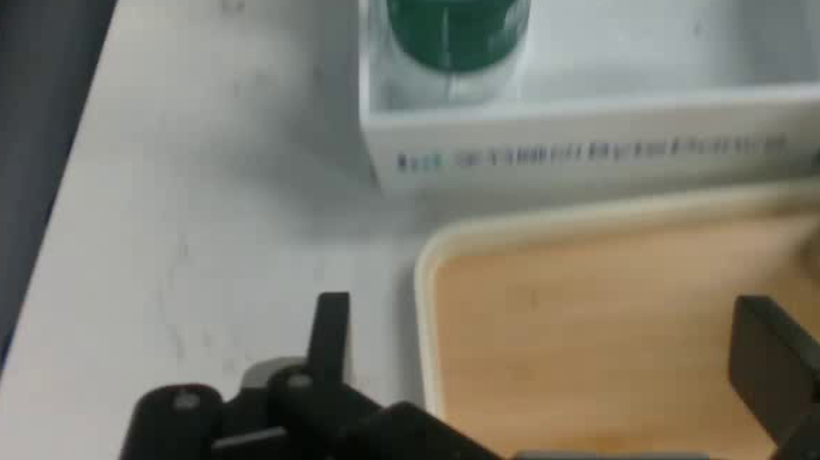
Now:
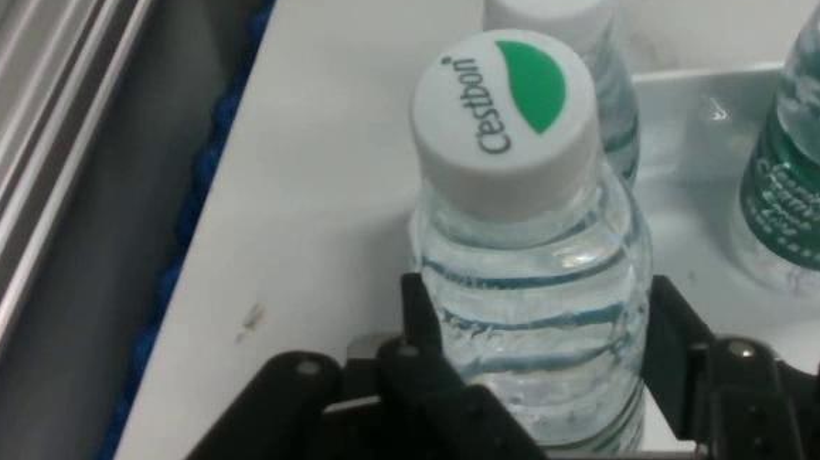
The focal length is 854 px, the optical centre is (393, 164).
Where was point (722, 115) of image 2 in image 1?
out of view
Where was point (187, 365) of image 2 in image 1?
out of view
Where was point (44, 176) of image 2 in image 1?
out of view
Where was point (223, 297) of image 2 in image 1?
out of view
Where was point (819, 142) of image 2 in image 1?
out of view
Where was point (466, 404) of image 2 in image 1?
on the gripper
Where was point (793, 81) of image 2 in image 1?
out of view
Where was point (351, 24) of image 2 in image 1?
out of view
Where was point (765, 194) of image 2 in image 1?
out of view
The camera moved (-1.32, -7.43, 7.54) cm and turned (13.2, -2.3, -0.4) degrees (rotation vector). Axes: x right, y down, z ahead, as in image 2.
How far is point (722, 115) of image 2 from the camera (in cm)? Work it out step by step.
Match in image 1: out of view, so can't triangulate
Estimated depth ≈ 35.2 cm
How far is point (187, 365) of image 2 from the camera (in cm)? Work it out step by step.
Match in image 1: out of view, so can't triangulate
Estimated depth ≈ 37.8 cm
